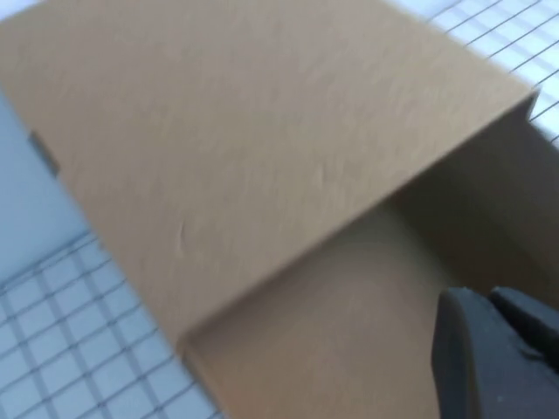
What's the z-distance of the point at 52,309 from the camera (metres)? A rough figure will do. 0.64m
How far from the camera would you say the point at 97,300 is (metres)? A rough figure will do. 0.64m
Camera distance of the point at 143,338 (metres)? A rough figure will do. 0.60m
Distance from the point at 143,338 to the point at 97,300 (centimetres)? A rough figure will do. 8cm
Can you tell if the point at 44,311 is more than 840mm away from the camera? nope
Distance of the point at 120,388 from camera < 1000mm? yep
